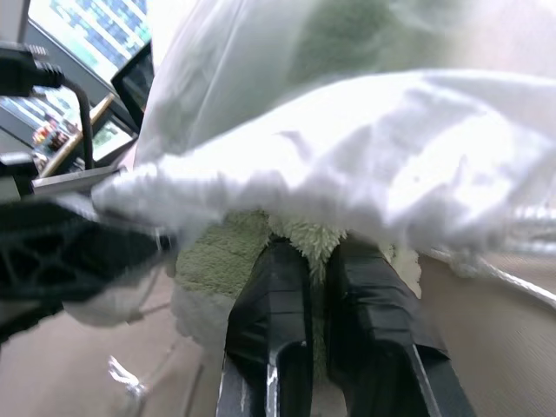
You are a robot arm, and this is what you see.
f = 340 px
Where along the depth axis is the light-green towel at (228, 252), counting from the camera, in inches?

3.9

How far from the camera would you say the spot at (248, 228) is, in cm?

9.6

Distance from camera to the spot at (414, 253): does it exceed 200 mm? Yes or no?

No

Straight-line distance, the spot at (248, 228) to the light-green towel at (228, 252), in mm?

10

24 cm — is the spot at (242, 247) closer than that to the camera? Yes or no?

Yes

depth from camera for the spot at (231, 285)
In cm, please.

10.0

